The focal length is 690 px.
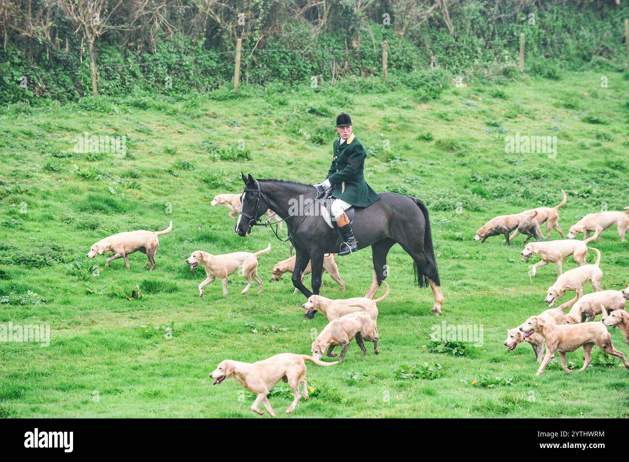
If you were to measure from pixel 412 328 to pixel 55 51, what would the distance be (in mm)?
19072

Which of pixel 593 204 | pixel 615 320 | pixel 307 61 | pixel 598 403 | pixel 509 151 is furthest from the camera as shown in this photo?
pixel 307 61

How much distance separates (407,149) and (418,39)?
11.4 m

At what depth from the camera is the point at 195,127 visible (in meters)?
24.3

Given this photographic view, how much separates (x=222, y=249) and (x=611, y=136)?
18652mm

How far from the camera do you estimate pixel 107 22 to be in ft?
89.8

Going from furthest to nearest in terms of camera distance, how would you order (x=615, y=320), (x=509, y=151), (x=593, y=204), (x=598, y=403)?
(x=509, y=151) → (x=593, y=204) → (x=615, y=320) → (x=598, y=403)

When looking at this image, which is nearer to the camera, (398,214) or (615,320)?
(615,320)

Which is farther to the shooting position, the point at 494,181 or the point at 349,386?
the point at 494,181

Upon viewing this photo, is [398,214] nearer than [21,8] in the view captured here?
Yes

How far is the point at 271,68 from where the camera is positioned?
97.5ft

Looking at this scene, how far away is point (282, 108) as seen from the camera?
26.8 meters

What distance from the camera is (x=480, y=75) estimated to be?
109ft

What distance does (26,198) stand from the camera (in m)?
17.8

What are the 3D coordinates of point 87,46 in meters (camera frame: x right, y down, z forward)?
(-8.67, -7.05, 26.50)

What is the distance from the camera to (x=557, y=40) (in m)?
38.0

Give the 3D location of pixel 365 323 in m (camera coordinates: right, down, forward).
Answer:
(0.81, 1.49, 11.15)

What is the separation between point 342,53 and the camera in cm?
3145

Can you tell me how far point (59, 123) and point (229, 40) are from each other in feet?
31.5

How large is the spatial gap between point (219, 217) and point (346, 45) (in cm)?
1604

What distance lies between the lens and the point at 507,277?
16.4m

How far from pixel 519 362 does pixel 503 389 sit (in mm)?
1584

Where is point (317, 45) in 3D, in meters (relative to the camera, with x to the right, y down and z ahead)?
(0.14, -8.33, 31.22)
